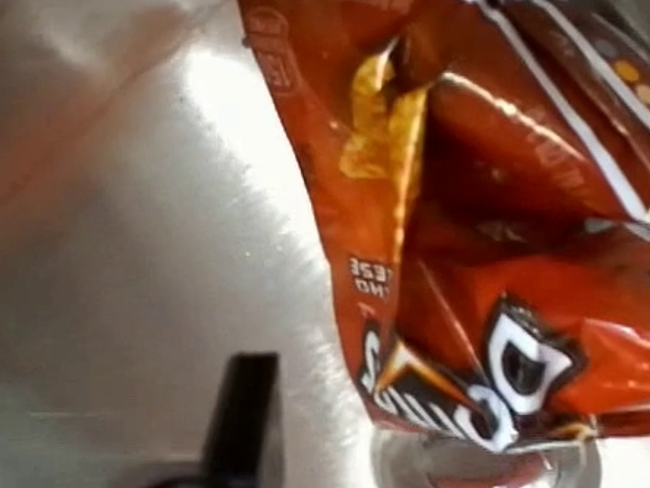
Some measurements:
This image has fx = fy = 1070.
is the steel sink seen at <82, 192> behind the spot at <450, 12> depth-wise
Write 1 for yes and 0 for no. 1
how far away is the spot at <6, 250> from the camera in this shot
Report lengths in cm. 29.6 cm, roughly.
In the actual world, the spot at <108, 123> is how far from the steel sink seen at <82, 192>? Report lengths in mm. Estimated: 20 mm.
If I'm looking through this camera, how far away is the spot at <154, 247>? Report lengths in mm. Depth: 287 mm.
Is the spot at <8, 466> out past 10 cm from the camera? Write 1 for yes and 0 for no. 1
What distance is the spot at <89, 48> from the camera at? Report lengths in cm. That's 25.8 cm.
